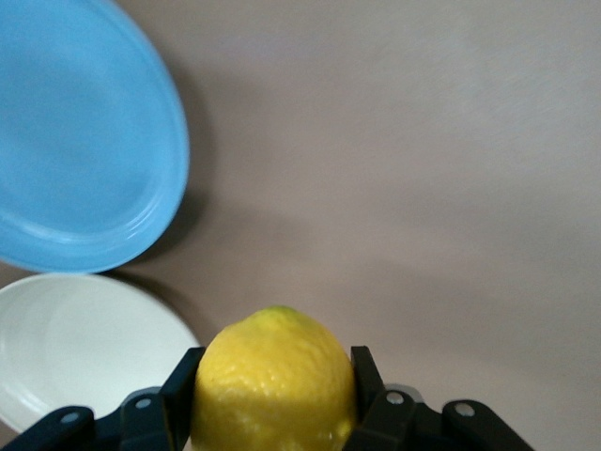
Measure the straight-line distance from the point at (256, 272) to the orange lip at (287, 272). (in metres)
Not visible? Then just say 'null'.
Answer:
null
How far does the point at (161, 242) lie from the point of view of this shot? (in metres)
Answer:
Approximately 0.300 m.
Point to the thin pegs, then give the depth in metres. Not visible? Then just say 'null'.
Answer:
null
At what distance from the camera does the point at (19, 310) appear? (in metres)
Answer:
Somewhere near 0.326 m.
